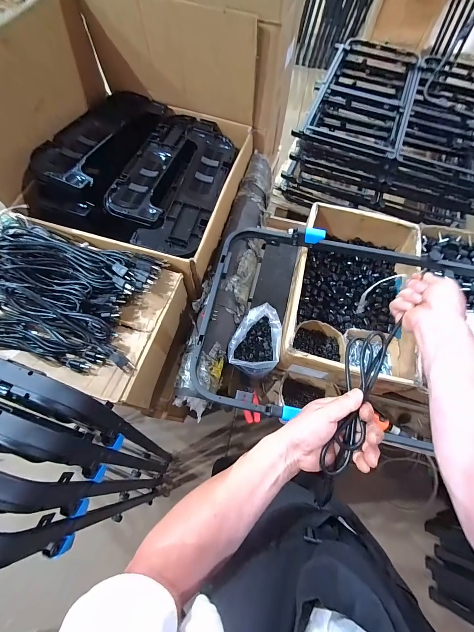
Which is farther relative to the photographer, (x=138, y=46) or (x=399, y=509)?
(x=399, y=509)

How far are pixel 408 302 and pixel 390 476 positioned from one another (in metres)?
1.32

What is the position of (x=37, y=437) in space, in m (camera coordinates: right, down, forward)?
(-0.333, 0.203, 0.443)

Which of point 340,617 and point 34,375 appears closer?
point 340,617

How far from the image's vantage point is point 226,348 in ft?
2.30

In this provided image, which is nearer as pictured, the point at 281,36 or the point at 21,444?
the point at 21,444

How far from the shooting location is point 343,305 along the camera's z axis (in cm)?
89.3

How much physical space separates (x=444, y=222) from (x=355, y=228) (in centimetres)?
116.5

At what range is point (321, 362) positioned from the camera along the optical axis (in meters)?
0.66

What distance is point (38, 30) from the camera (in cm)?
63.8

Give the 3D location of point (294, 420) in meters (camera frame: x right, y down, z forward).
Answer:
(0.085, 0.154, 0.390)

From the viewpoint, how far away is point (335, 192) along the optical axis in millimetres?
1814

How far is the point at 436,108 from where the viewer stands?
164.5 centimetres

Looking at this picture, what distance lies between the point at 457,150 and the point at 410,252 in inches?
58.84

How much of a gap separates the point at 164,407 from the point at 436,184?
1.87 meters

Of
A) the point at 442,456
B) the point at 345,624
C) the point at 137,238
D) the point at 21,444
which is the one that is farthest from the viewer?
the point at 137,238

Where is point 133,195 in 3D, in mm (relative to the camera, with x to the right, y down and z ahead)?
(-292, -340, 749)

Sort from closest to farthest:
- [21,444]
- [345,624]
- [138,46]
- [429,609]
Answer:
1. [345,624]
2. [21,444]
3. [138,46]
4. [429,609]

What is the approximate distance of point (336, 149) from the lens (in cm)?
151.9

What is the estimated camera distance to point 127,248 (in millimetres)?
715

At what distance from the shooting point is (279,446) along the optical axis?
38.3 centimetres

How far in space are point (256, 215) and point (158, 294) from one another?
0.40 metres

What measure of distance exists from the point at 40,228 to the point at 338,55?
7.331ft
